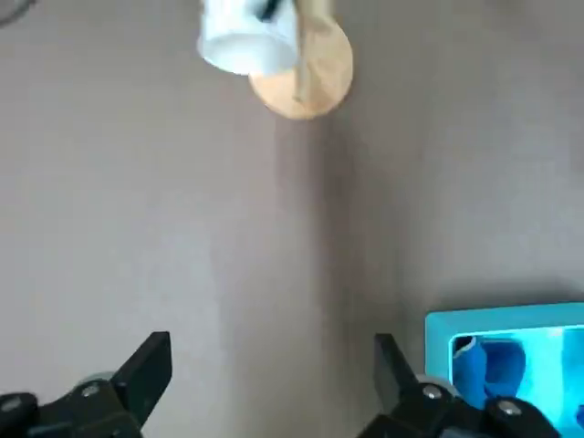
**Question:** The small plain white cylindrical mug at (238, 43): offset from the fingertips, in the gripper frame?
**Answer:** Left by 4.6 cm, then up by 19.4 cm, then forward by 19.3 cm.

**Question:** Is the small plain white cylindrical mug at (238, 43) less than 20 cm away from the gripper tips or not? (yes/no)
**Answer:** No.

